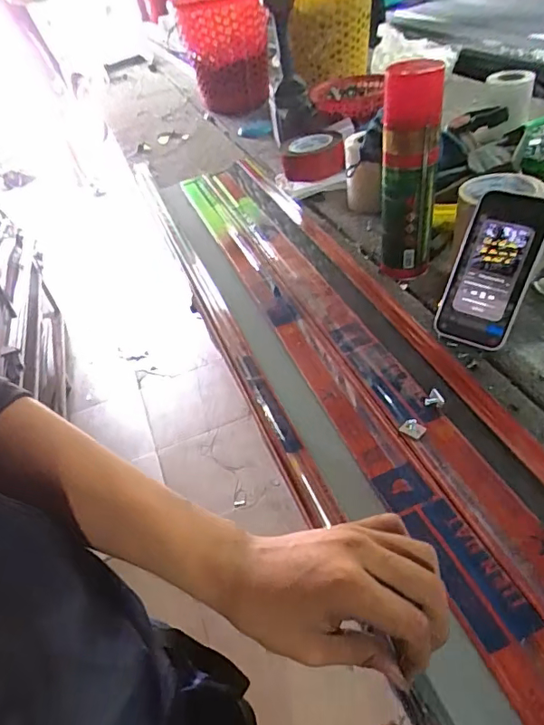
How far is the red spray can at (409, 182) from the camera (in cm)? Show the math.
Edge pixels: (416, 59), (401, 281)
Actual size ≈ 27.9 cm
Size in the image = sqrt((416 - 401)^2 + (281 - 59)^2) = 223 px
Focal length ≈ 510 px
Distance from the camera = focal length * actual size / size in the image = 510 * 27.9 / 223 = 63.8 cm
